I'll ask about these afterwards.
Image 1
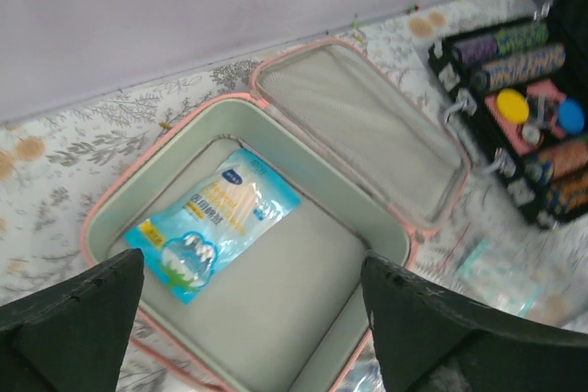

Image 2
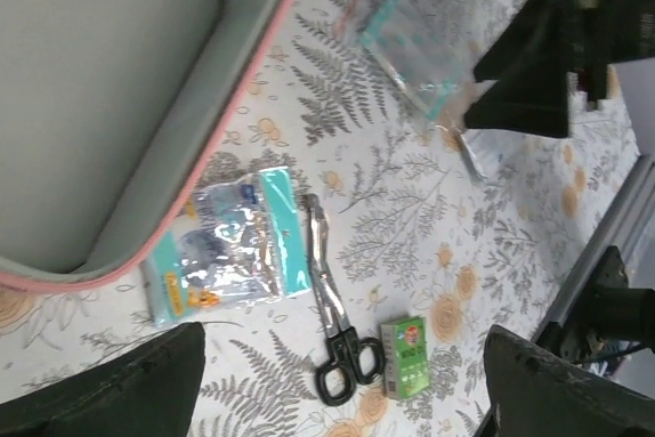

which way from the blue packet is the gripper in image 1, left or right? right
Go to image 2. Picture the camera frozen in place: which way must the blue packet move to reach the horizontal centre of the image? right
